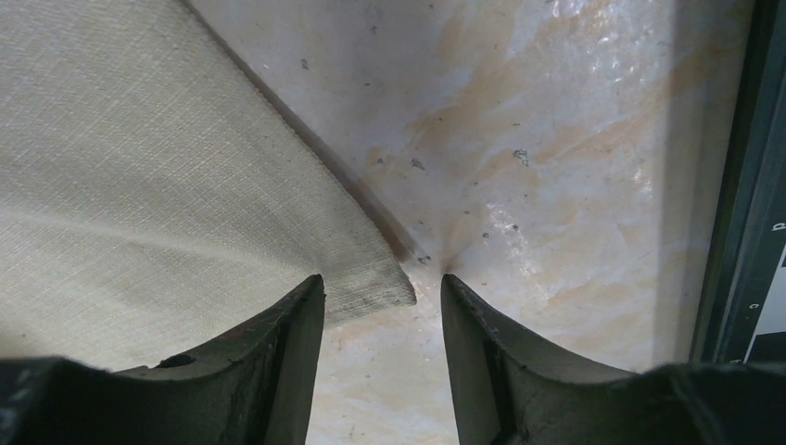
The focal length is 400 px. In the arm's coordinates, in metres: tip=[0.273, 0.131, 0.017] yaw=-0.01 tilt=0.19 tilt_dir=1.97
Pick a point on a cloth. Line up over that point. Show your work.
Cloth: at (175, 209)
Spot straight below the gripper: (383, 277)
Offset right in the picture ≈ -0.069 m
Offset up in the picture ≈ 0.028 m
Picture right, in the arm's axes = (cos(yaw), sin(yaw)) = (cos(-0.01), sin(-0.01)) = (1.000, -0.010)
Picture up, in the arm's axes = (-sin(yaw), cos(yaw)) = (0.010, 1.000)
Move = offset right * picture right + offset up * picture up = -0.069 * (1.000, -0.010) + 0.028 * (0.010, 1.000) = (-0.069, 0.029) m
Goal = tip + move = (0.273, 0.131) + (-0.069, 0.029) = (0.204, 0.160) m
Length of the move = sqrt((-0.069)^2 + 0.029^2) = 0.075 m
Lined up before moving (within 0.02 m)? 0.075 >= 0.02, so no
